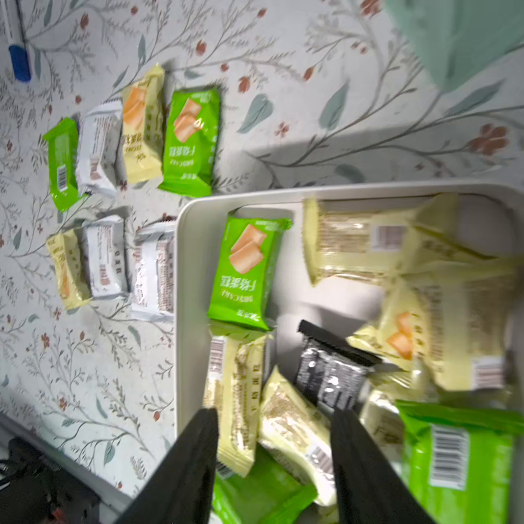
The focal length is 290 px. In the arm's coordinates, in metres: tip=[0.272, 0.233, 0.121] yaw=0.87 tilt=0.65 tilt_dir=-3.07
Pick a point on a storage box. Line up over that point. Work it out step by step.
Storage box: pixel (183, 272)
Going straight down, the gripper lands at: (349, 346)
Offset right in the picture ≈ -0.100 m
Offset up in the picture ≈ 0.040 m
Picture right, in the arm's axes = (cos(yaw), sin(yaw)) = (cos(0.87), sin(0.87)) = (0.645, 0.764)
Picture up, in the arm's axes = (-sin(yaw), cos(yaw)) = (-0.764, 0.645)
Move = offset right × picture right + offset up × picture up = -0.100 × (0.645, 0.764) + 0.040 × (-0.764, 0.645) = (-0.095, -0.051) m
Target = tip + move = (0.272, 0.233) + (-0.095, -0.051) = (0.177, 0.182) m
Length of the move = √((-0.095)² + (-0.051)²) = 0.108 m
Already lined up (within 0.02 m)? 0.108 ≥ 0.02, so no
